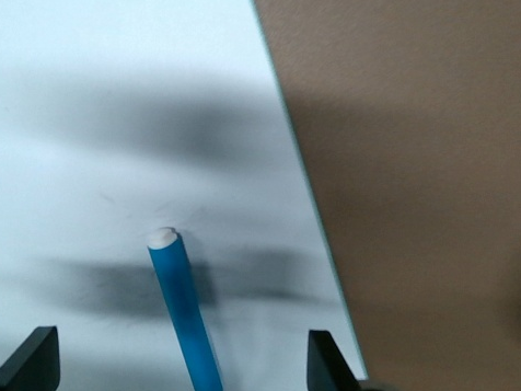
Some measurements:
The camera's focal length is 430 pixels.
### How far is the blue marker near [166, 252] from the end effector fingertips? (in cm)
About 5.2 centimetres

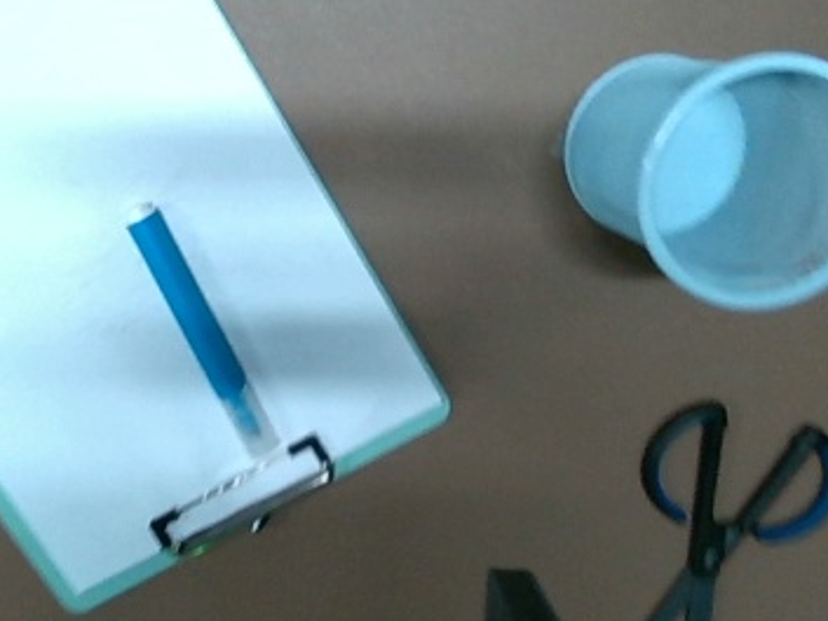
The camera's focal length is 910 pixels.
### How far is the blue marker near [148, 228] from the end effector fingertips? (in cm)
About 25.8 centimetres

